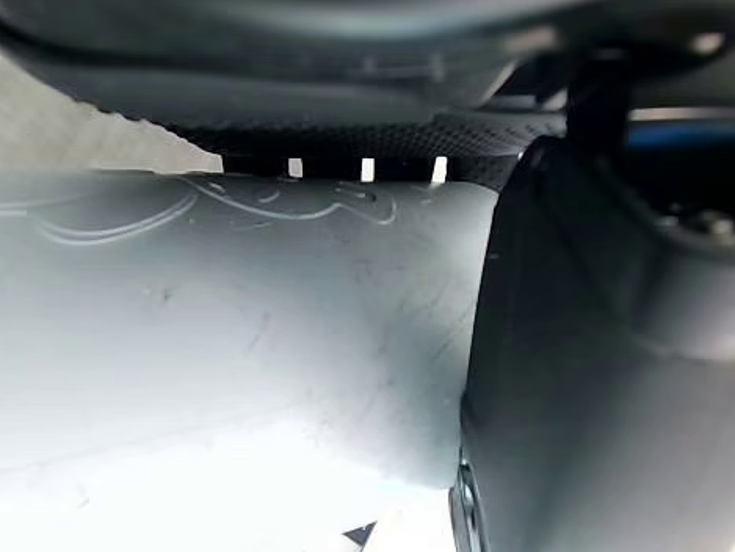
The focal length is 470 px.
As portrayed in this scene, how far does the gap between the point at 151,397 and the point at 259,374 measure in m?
0.016

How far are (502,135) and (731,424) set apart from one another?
0.160 feet

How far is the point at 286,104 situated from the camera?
0.060 meters

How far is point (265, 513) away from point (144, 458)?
0.068ft

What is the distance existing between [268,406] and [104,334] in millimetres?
27

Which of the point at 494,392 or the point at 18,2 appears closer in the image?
the point at 18,2

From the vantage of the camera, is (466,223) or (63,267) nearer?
(63,267)

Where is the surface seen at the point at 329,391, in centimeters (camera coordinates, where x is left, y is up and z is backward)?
(0.6, -1.8, -7.4)

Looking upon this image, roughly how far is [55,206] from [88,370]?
30 millimetres

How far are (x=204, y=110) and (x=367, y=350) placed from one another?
44 millimetres

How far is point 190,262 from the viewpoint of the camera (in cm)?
7.5

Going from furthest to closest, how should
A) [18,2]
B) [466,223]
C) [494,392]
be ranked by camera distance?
1. [466,223]
2. [494,392]
3. [18,2]

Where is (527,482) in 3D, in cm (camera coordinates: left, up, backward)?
(-2.2, -2.8, -6.4)

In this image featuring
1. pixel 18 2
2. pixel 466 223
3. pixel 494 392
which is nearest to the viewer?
pixel 18 2

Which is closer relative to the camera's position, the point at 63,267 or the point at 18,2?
the point at 18,2

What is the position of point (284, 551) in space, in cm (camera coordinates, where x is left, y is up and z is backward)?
(1.4, -4.6, -7.7)

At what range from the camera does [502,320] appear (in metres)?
0.064

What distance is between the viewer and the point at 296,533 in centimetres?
7.6

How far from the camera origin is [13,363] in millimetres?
63

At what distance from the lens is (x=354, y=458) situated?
7.4 centimetres

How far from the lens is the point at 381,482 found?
0.249 feet

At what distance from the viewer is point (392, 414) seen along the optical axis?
7.6 centimetres

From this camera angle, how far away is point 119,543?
0.211 feet
